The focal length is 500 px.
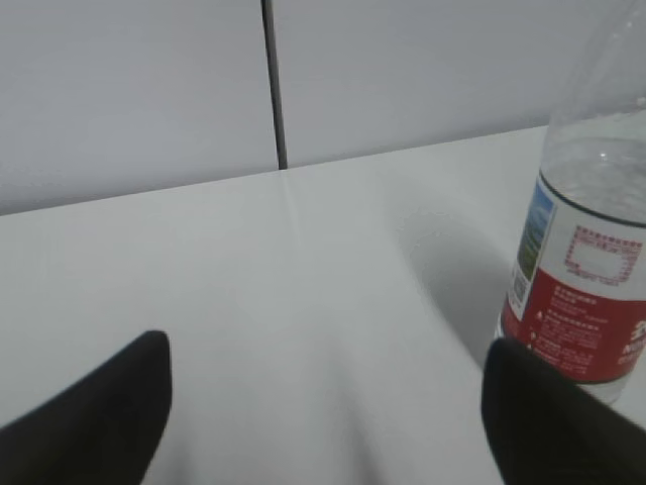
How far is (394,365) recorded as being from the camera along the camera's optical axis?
0.893 feet

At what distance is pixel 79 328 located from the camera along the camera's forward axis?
11.75 inches

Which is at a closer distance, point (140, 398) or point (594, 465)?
point (594, 465)

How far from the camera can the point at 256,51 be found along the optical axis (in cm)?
40.1

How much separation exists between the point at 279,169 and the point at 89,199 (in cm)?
17.0

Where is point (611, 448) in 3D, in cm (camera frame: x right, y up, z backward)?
(4.3, -3.3, -7.5)

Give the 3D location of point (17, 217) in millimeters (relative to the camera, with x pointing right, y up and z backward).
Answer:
(-243, 6, -398)

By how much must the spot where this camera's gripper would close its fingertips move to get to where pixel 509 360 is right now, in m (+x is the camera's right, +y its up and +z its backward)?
(0.037, 0.003, 0.015)

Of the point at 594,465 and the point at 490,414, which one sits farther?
the point at 490,414

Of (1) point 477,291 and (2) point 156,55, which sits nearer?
(1) point 477,291

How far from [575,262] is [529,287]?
0.097 ft

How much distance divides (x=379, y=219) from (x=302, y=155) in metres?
0.117

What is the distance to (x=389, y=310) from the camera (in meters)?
0.305

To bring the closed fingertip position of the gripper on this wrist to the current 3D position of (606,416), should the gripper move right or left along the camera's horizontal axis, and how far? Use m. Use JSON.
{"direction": "right", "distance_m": 0.046}

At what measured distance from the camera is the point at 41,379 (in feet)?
0.882

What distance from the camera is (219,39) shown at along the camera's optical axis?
391 mm

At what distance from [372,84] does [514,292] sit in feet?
0.869

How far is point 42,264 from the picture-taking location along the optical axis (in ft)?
1.144

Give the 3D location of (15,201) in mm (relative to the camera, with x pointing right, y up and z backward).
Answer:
(-262, 21, -427)

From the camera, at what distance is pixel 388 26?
41.9 centimetres

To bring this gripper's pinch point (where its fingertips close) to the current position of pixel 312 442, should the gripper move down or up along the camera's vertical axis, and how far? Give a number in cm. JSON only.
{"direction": "down", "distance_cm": 7.1}

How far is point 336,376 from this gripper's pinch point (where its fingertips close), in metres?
0.154

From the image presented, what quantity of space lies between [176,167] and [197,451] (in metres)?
0.268

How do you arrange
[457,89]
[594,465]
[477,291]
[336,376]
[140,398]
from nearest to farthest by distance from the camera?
[594,465] < [140,398] < [336,376] < [477,291] < [457,89]

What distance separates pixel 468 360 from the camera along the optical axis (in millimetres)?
274

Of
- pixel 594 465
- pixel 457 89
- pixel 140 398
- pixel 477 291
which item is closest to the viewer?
pixel 594 465

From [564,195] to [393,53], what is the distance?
11.08 inches
